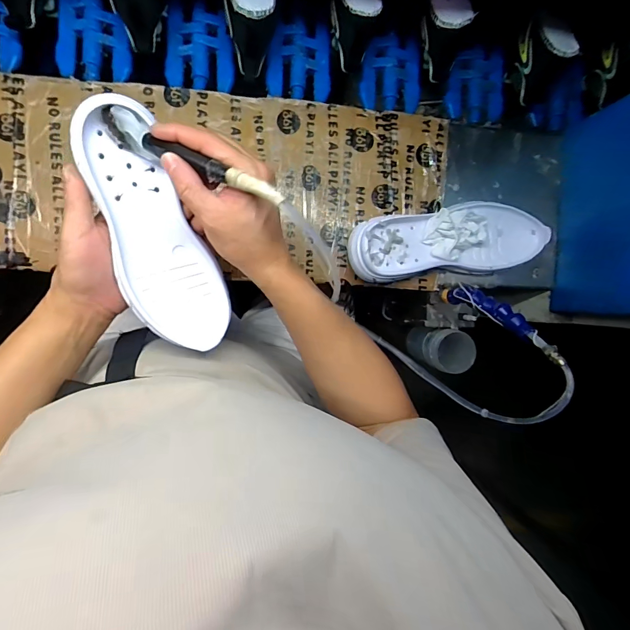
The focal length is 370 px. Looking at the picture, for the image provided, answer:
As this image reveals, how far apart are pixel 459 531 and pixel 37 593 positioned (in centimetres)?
20.5

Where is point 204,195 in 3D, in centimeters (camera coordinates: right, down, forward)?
(-8.8, -9.5, 29.5)

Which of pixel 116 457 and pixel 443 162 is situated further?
pixel 443 162

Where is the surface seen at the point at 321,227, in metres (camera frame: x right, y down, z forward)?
(0.010, -0.122, 0.516)

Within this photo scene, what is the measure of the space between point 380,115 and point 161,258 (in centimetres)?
37.0

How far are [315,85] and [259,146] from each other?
14.1 cm

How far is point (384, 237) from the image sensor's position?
500 mm

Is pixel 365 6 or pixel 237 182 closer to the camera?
pixel 237 182

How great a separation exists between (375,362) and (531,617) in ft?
0.723

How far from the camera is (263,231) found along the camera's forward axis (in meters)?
0.307

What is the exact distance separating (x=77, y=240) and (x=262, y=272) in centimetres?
16.3

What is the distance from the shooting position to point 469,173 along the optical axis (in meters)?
0.554

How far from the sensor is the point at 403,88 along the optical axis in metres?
0.574

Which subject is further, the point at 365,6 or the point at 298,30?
the point at 298,30

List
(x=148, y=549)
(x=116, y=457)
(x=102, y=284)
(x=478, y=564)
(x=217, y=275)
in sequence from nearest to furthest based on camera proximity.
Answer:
(x=148, y=549)
(x=478, y=564)
(x=116, y=457)
(x=102, y=284)
(x=217, y=275)

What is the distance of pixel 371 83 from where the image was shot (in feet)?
1.823

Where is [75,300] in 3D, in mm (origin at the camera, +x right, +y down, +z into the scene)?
(-215, -13, 332)

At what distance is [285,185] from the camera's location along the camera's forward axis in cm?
50.7

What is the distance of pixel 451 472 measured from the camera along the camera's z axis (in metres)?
0.284

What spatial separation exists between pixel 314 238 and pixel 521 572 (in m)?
0.415

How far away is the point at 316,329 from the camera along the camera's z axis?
0.353m

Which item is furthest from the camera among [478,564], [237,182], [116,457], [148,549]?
[237,182]

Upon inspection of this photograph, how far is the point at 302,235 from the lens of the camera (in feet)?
1.686
